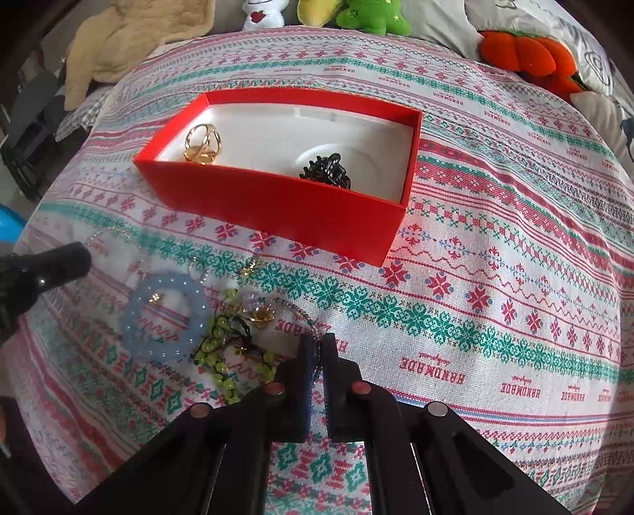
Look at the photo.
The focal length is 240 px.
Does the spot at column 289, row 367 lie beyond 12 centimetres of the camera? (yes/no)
No.
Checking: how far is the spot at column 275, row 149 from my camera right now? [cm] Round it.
It's about 14 centimetres away.
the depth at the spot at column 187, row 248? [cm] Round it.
Roughly 15 centimetres.
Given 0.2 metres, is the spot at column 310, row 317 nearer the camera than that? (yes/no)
Yes.
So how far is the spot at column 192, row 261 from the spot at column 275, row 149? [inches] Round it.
Around 4 inches, point to point.
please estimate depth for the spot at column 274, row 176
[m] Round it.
0.10 metres.
